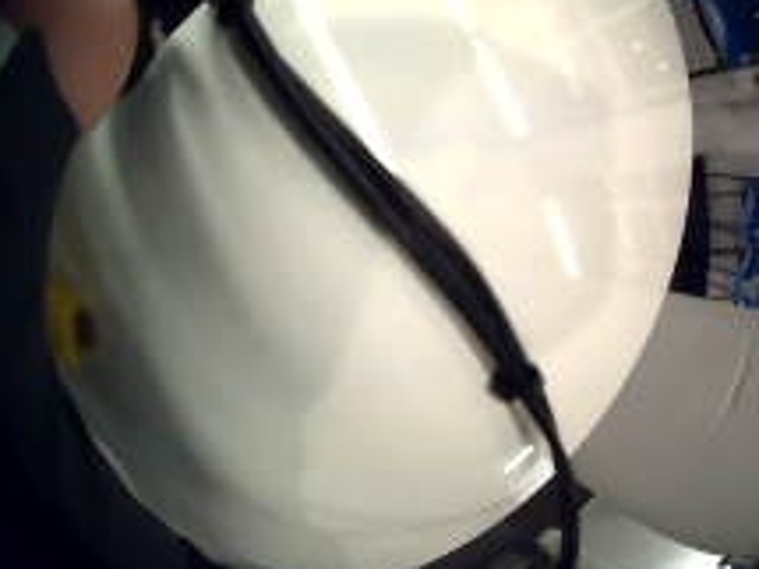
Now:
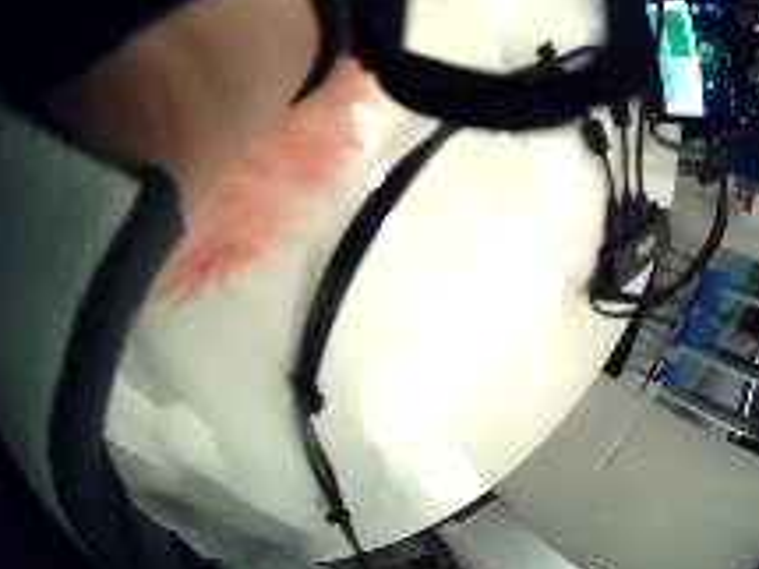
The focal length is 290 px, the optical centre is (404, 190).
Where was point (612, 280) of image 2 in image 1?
out of view
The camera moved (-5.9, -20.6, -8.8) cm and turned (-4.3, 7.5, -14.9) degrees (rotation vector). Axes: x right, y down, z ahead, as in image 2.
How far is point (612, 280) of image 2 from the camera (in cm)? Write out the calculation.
In image 1: out of view, so can't triangulate
Depth by eye ≈ 19.0 cm
